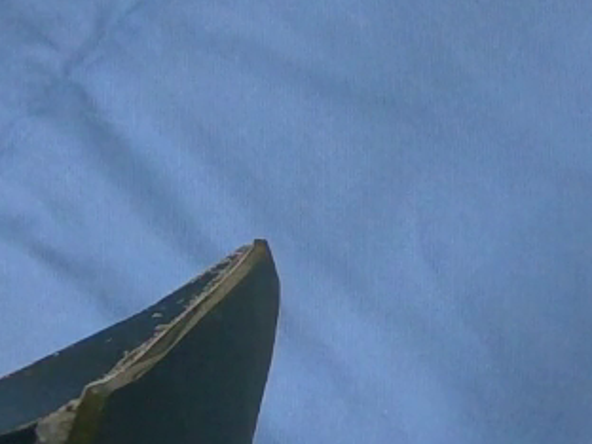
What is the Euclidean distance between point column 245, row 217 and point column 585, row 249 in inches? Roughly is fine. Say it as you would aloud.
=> Four inches.
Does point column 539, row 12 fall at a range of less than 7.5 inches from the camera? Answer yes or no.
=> No.
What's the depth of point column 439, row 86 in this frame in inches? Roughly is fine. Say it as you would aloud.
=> Ten inches.
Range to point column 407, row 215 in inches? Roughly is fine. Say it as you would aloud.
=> Ten inches.
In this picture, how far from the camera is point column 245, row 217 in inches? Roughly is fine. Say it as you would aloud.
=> Eleven inches.
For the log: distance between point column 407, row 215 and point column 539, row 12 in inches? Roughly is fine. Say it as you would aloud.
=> Three inches.
